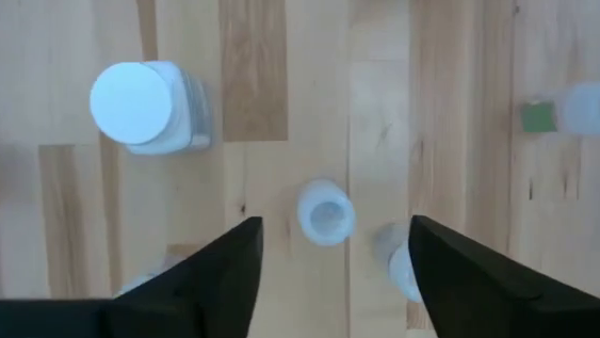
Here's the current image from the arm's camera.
Which of pixel 311,208 or pixel 383,122 is the shorter distance from the camera?

pixel 311,208

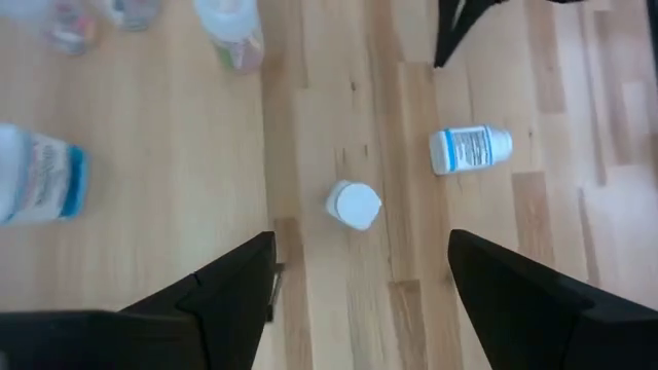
Which of pixel 626,233 or pixel 77,126 is the shorter distance from the camera?

pixel 77,126

